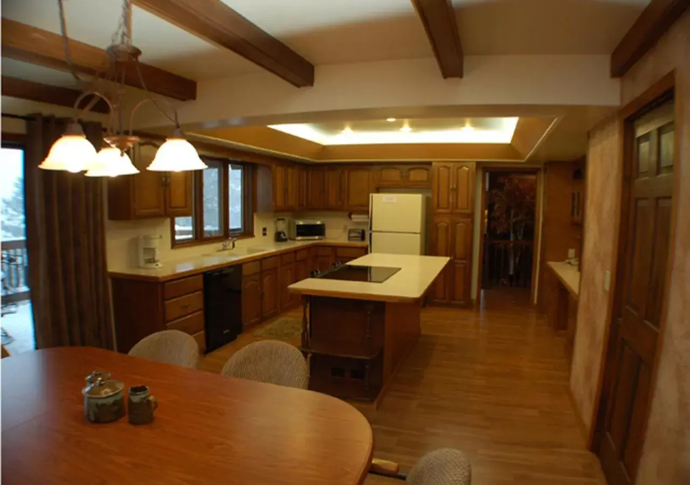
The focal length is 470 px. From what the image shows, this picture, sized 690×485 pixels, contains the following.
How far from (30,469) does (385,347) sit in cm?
254

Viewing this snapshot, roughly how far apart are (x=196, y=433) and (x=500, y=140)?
19.3ft

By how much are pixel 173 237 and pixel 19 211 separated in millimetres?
1577

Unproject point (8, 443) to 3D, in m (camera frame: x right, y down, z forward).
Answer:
(-1.08, 0.65, 1.50)

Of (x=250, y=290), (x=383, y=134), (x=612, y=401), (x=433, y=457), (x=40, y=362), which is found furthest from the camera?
(x=383, y=134)

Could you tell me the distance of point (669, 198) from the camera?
6.50 feet

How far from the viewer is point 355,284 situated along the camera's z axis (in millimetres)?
3568

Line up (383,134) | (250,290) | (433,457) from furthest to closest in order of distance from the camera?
(383,134) → (250,290) → (433,457)

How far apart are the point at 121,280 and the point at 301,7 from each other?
2886mm

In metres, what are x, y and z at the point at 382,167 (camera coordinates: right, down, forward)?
(0.54, -1.09, 6.79)

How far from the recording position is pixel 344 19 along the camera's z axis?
2.26 metres

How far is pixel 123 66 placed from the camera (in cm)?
177

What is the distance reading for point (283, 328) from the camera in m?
5.28

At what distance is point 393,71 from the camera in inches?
113

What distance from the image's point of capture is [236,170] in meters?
6.06

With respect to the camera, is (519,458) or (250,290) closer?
(519,458)

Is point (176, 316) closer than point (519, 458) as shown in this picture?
No

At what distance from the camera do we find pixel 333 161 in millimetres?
6797

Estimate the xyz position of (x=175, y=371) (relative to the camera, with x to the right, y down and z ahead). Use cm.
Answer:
(-76, 58, 211)

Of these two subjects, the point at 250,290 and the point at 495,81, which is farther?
the point at 250,290

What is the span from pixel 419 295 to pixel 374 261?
5.66 ft

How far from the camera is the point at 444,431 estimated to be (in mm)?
3047

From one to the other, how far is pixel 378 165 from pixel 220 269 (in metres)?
3.13
